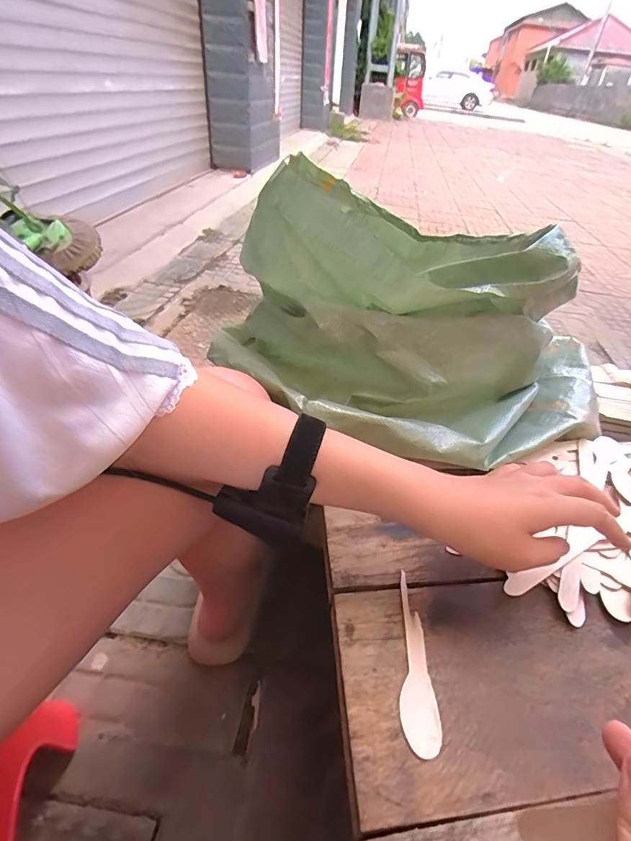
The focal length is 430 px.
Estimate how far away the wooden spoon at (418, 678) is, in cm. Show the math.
Opposite edges: (401, 572), (433, 758)
True span across the view ≈ 13.3 cm
Span in pixels = sqrt((433 - 401)^2 + (758 - 572)^2) = 189 px
Depth = focal length * true span / span in pixels = 430 * 13.3 / 189 = 30.3 cm
